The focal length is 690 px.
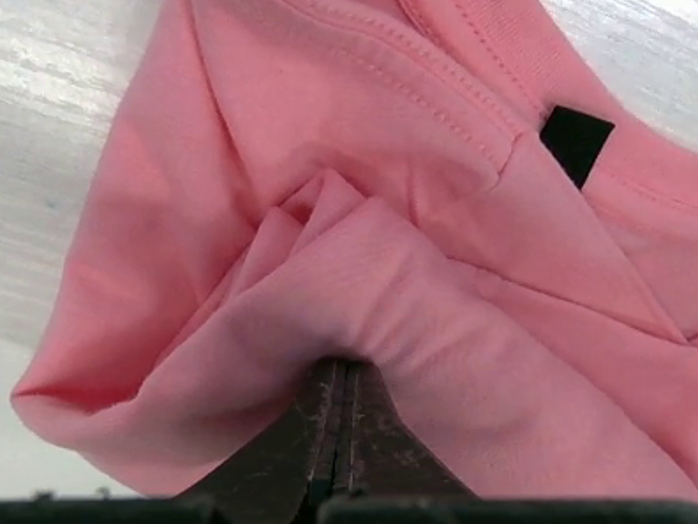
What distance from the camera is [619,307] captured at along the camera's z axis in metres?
0.176

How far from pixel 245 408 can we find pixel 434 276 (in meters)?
0.049

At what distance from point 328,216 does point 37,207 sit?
62mm

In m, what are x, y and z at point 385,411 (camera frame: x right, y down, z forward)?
(0.006, 0.024, 0.110)

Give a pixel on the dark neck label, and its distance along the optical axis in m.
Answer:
(573, 145), 0.153 m

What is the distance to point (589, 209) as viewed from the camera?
15.7 cm

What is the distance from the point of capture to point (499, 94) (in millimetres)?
145

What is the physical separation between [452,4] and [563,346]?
0.091 m

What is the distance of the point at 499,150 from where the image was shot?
14.5 cm

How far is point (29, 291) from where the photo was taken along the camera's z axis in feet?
0.519

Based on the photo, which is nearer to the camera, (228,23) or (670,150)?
(228,23)

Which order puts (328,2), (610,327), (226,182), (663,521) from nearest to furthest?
1. (663,521)
2. (328,2)
3. (226,182)
4. (610,327)

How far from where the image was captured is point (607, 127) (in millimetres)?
152

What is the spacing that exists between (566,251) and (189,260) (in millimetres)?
88

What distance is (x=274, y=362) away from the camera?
0.140 meters

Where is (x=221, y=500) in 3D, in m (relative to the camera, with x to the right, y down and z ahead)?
(-0.014, 0.027, 0.076)

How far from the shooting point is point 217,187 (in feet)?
0.483

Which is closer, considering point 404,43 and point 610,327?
point 404,43
